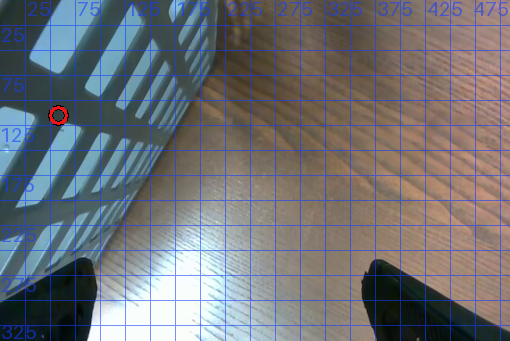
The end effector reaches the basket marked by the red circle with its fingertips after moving 0.046 m left, 0.045 m up and 0.016 m forward.
